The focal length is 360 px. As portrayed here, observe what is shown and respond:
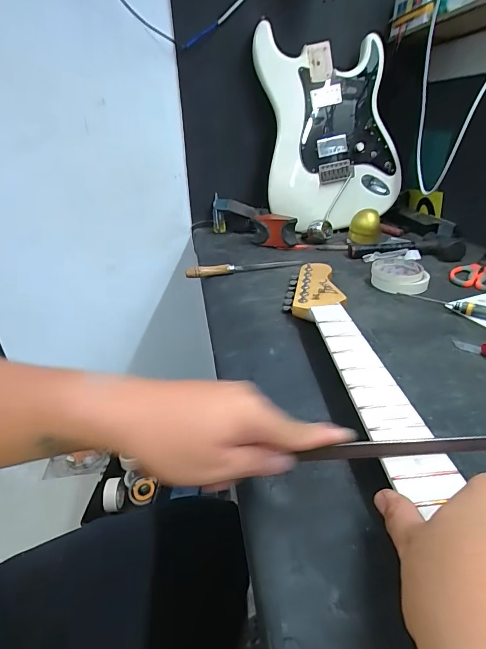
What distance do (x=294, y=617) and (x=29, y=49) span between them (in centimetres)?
114.0

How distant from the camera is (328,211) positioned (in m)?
0.875

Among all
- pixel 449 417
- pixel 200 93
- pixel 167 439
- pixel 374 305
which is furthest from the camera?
pixel 200 93

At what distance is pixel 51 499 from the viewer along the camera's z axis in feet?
3.808

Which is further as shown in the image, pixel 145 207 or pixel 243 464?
pixel 145 207

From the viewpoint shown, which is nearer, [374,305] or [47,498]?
[374,305]

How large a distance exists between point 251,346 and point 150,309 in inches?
31.77

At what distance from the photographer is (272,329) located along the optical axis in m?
0.518

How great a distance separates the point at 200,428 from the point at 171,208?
850 mm

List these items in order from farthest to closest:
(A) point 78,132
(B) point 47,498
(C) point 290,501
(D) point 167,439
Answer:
(B) point 47,498, (A) point 78,132, (C) point 290,501, (D) point 167,439

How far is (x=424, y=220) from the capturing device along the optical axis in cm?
88.1

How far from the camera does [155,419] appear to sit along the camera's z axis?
23.7cm

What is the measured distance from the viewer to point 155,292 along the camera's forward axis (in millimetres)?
1176

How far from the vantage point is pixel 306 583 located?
0.237 metres

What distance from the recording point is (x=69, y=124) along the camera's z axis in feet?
3.010

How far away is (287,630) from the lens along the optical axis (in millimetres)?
214

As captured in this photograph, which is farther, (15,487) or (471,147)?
(15,487)

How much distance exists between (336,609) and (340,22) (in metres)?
1.027

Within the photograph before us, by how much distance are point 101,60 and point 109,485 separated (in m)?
1.117

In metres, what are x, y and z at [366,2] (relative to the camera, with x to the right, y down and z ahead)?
(0.265, -0.692, 0.776)

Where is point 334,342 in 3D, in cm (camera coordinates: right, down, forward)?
(10.6, 2.0, 41.8)

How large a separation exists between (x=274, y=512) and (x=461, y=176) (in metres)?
1.160

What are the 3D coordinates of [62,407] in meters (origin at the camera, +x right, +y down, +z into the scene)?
(-0.123, 0.057, 0.246)
